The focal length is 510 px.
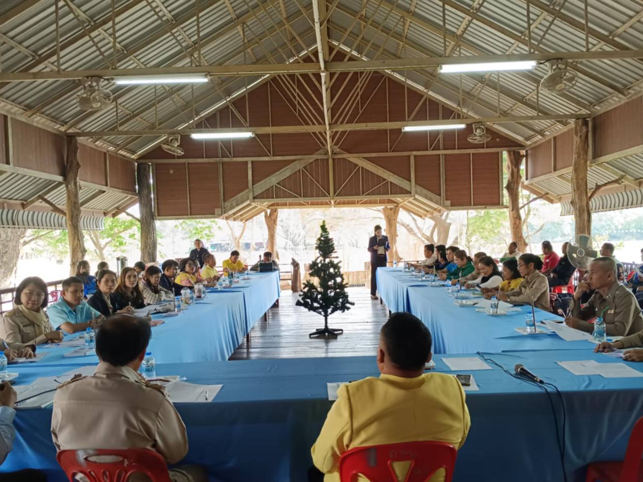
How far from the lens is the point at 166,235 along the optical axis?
34577 millimetres

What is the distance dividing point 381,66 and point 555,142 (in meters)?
7.25

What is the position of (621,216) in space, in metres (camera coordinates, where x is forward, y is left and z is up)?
(42.22, -24.83, 2.06)

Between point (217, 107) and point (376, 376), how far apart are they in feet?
39.2

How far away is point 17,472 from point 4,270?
62.9 ft

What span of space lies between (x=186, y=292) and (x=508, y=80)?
8129mm

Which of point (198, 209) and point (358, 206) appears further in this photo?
point (358, 206)

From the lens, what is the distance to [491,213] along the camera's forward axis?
25.7 meters

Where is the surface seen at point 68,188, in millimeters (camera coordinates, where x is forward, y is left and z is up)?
(10108, 4979, 1025)

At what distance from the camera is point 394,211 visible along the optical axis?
16561mm

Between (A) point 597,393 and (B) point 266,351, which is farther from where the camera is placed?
(B) point 266,351

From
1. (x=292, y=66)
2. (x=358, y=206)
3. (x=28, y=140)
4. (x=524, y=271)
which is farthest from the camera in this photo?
(x=358, y=206)

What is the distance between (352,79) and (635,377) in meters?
12.0

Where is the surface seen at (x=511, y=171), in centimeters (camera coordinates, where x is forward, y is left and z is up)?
(1328, -493, 180)

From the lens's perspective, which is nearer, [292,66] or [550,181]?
[292,66]

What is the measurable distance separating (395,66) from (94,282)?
518 cm

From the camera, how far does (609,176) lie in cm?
1124

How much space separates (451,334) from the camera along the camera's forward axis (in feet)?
15.2

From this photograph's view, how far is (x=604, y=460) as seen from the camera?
2.26 meters

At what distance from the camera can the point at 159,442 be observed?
1762 mm

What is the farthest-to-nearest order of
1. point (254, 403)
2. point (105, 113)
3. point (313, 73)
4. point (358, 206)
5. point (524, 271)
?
point (358, 206), point (313, 73), point (105, 113), point (524, 271), point (254, 403)

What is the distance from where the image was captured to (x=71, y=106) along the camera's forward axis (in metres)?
9.44

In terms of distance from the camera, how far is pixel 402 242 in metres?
29.3
